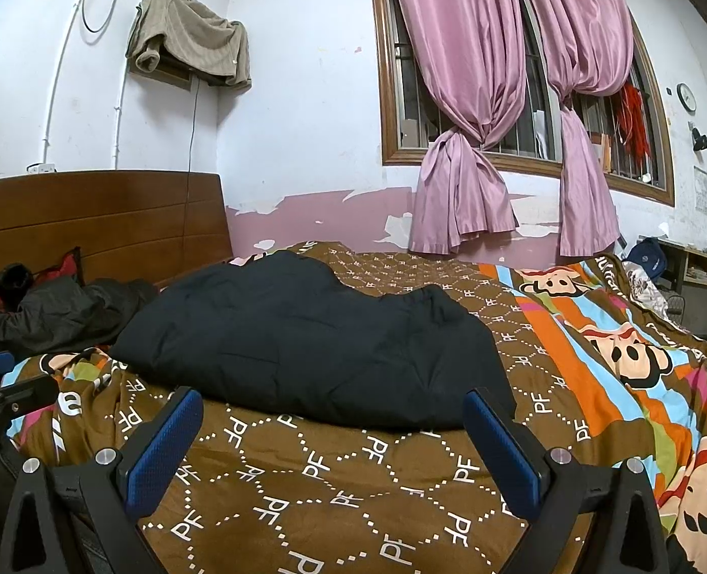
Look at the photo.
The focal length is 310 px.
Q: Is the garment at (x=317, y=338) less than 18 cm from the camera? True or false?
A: False
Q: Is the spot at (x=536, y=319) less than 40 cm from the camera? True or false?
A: False
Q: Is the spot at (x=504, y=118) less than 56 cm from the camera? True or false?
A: False
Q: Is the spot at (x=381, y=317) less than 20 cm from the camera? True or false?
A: False
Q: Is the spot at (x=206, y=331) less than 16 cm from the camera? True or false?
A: False
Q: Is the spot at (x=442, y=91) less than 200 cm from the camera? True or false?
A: True
